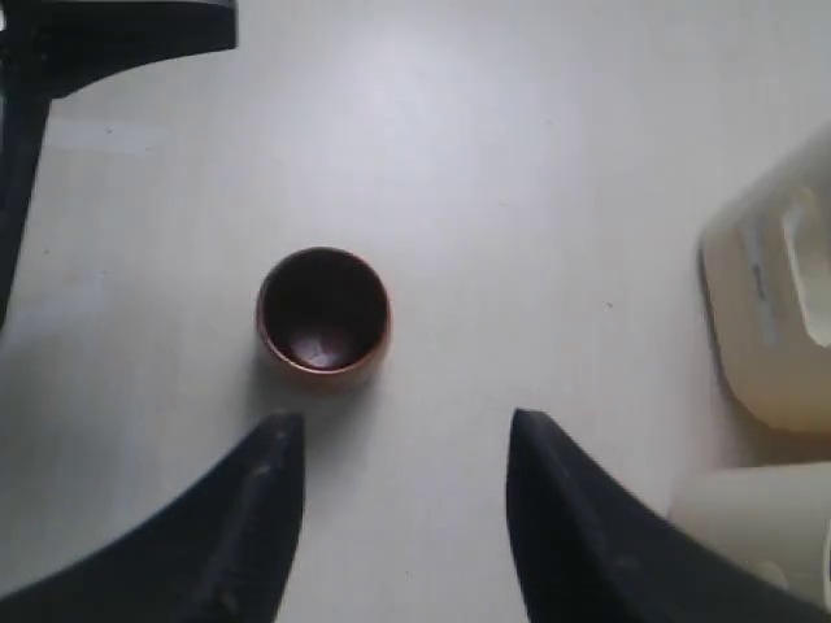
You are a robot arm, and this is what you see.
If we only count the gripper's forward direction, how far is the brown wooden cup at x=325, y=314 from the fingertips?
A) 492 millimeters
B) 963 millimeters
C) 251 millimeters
C
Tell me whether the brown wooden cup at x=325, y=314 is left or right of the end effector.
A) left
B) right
A
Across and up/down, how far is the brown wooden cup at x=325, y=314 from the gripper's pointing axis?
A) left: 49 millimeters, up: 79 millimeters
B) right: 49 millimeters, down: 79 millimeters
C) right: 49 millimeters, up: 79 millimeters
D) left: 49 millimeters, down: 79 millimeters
D
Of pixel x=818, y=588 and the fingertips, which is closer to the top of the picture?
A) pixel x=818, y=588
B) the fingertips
B
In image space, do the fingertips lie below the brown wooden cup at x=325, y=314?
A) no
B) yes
B
